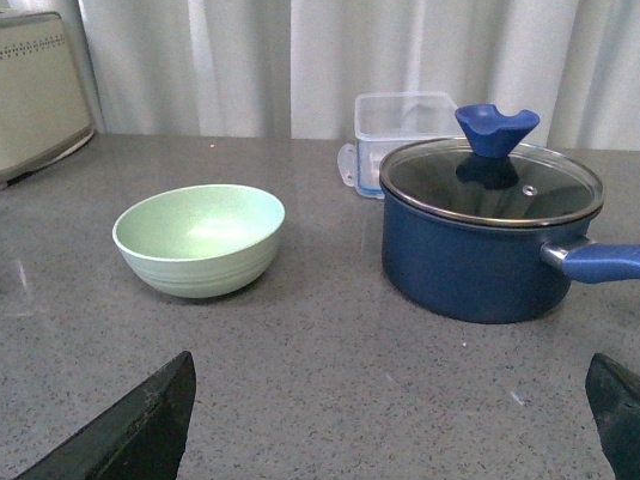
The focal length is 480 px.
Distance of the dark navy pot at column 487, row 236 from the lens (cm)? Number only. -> 30.6
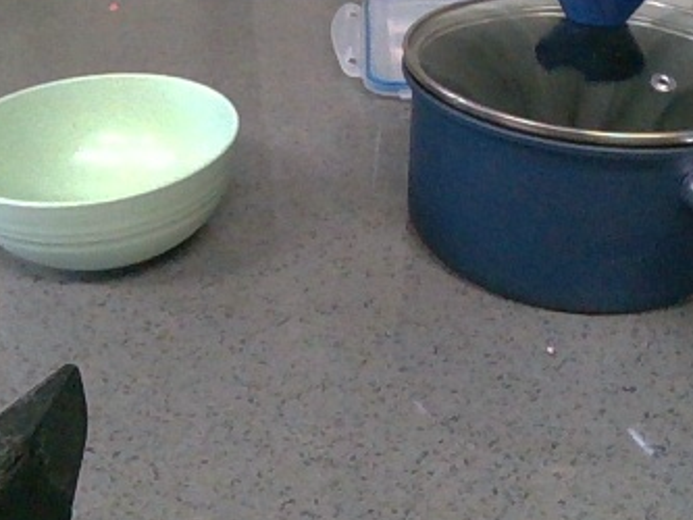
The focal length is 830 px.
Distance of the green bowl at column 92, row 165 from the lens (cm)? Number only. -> 42.9
